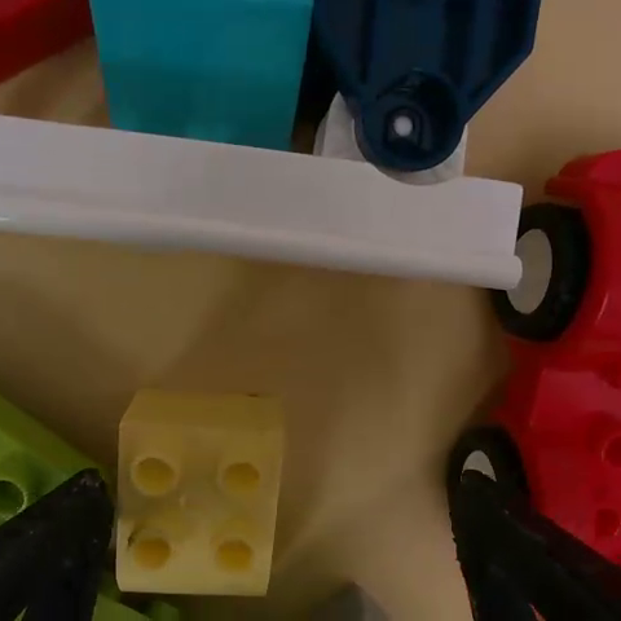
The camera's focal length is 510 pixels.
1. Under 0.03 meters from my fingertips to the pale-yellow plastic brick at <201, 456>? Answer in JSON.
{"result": true}
